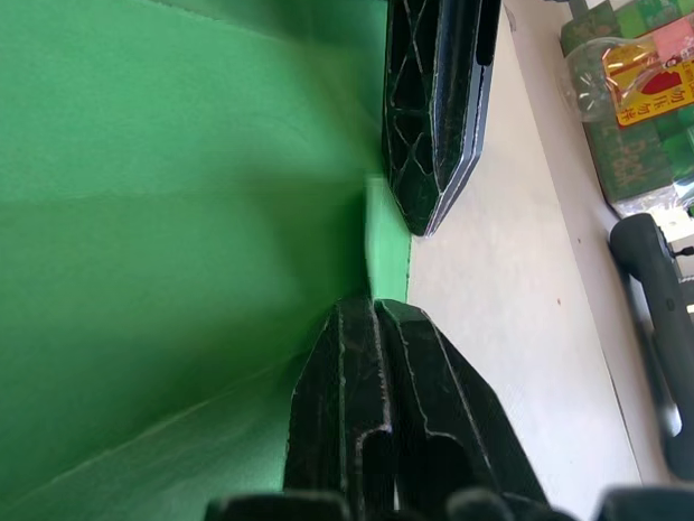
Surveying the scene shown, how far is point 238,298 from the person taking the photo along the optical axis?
0.087 meters

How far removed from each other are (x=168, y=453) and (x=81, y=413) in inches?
0.59

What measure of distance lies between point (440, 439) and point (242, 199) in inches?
2.42

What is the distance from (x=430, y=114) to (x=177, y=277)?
73mm

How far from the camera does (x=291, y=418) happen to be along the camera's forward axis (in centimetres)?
6.4

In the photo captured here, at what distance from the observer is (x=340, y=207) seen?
11.5cm

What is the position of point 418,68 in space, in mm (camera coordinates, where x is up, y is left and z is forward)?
(48, -18, 109)

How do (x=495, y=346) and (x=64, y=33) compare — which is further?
(x=495, y=346)

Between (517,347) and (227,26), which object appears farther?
(517,347)

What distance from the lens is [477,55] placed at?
0.107m

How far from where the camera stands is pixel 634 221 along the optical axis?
34.2cm

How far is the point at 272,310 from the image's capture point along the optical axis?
9.1cm

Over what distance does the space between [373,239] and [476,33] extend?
56mm

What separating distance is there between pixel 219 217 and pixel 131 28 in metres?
0.041

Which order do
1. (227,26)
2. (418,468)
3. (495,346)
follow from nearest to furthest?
(418,468)
(227,26)
(495,346)

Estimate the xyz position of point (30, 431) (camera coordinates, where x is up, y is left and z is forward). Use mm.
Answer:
(-24, 44, 60)

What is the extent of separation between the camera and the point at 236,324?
0.278 ft

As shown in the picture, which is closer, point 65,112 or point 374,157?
point 65,112

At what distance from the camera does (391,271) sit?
0.384 feet

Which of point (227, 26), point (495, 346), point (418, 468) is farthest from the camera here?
point (495, 346)

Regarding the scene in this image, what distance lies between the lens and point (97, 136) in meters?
0.077

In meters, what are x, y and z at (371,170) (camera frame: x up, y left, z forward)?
(0.026, -0.007, 0.129)
